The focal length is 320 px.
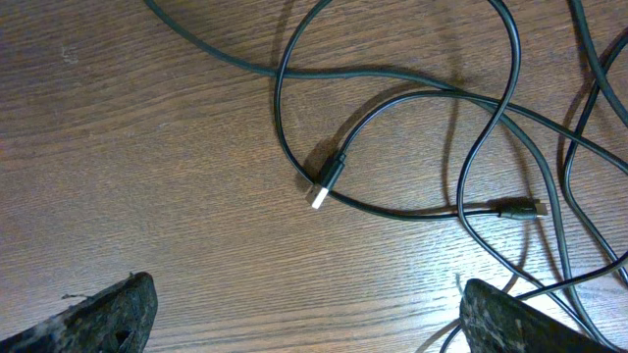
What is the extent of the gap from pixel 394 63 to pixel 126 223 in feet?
0.638

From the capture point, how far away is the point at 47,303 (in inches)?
8.72

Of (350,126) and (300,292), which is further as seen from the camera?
(300,292)

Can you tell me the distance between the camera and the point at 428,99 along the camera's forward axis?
18.2cm

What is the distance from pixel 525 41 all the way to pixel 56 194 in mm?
298

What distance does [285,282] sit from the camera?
210 millimetres

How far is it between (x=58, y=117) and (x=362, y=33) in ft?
0.624

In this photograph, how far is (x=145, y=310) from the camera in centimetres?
8.9

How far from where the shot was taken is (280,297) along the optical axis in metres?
0.212

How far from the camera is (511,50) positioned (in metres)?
0.174

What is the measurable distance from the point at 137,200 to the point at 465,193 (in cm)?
20.5

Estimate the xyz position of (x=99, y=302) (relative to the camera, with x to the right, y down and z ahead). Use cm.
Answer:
(-4.8, 2.9, 7.2)

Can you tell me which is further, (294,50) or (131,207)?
(131,207)

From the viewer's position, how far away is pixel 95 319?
0.225ft

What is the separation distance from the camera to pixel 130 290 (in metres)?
0.082

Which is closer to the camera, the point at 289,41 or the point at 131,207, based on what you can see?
the point at 289,41

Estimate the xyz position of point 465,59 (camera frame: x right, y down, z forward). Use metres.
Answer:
(0.086, -0.065, 0.177)

